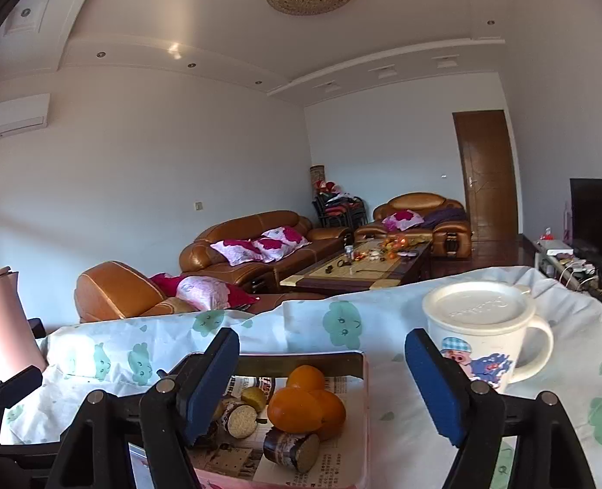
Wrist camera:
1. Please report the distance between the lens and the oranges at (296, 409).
16 cm
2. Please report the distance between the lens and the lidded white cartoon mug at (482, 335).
14 cm
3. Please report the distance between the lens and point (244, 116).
347 cm
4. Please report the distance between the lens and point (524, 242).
291 cm
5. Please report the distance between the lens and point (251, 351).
28 cm
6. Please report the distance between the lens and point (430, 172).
376 cm
